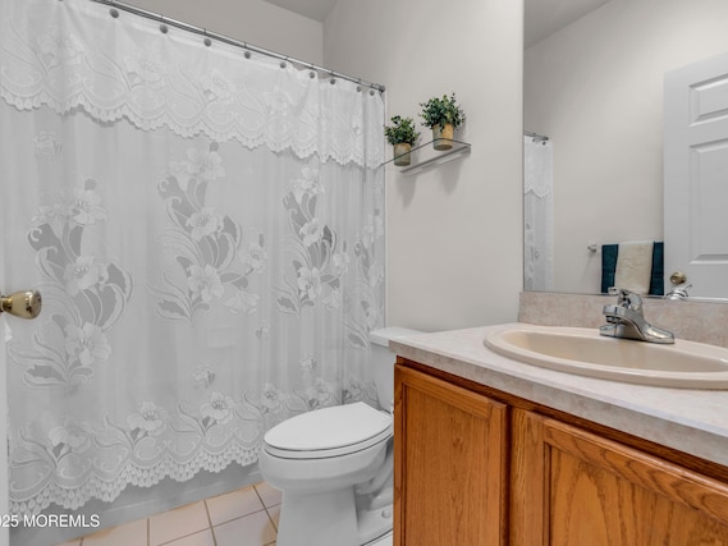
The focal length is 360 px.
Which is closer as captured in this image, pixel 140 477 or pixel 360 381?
pixel 140 477

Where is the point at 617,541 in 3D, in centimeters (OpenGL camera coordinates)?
(37, -39, -50)

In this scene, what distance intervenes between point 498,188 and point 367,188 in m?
0.76

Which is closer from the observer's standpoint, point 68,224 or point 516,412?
point 516,412

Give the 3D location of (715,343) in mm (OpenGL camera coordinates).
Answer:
(806, -161, -783)

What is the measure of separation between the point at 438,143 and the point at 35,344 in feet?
5.41

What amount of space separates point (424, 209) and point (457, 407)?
106 cm

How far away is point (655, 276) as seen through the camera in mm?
898

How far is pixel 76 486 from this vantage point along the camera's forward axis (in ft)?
4.52

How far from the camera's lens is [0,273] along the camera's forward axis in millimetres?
580

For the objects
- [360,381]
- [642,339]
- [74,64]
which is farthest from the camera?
[360,381]

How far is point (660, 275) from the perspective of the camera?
0.89 m

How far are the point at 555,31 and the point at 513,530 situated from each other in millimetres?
1385

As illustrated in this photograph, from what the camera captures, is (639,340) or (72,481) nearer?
(639,340)

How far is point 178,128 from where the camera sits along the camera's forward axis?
149cm

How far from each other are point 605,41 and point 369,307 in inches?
54.7

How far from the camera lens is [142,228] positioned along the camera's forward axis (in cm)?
146

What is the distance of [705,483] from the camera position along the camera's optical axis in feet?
1.39

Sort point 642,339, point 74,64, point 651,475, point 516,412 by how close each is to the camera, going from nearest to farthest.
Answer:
point 651,475 < point 516,412 < point 642,339 < point 74,64

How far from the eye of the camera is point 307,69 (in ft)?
5.69

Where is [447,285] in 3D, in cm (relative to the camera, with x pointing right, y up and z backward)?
(36, -5, -152)

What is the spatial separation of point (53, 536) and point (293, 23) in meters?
2.89

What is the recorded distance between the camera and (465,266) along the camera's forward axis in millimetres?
1429
